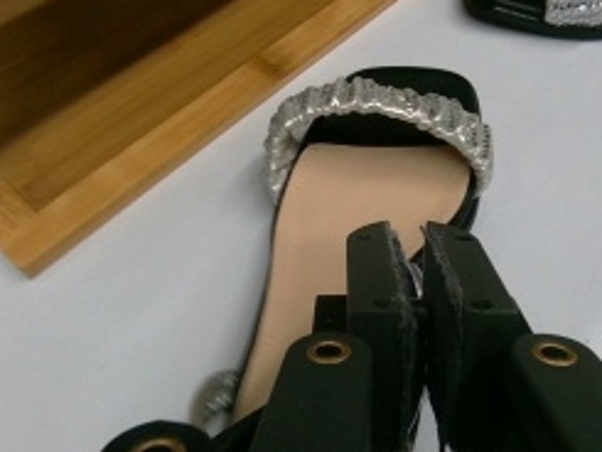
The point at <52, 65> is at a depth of 31 cm.
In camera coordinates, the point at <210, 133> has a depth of 27 cm.
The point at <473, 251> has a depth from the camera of 10 cm.
